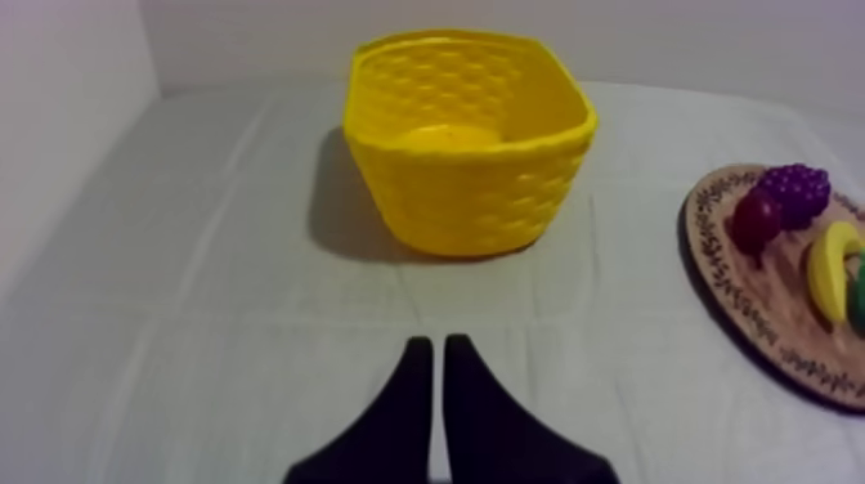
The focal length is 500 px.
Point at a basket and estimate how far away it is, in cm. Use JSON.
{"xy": [473, 120], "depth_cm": 53.8}
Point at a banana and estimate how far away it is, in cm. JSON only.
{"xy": [839, 242], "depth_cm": 35.9}
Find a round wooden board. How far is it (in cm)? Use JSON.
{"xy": [815, 352], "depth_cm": 31.0}
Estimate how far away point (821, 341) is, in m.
0.320
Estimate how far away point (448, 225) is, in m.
0.369
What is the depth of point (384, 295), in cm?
38.0
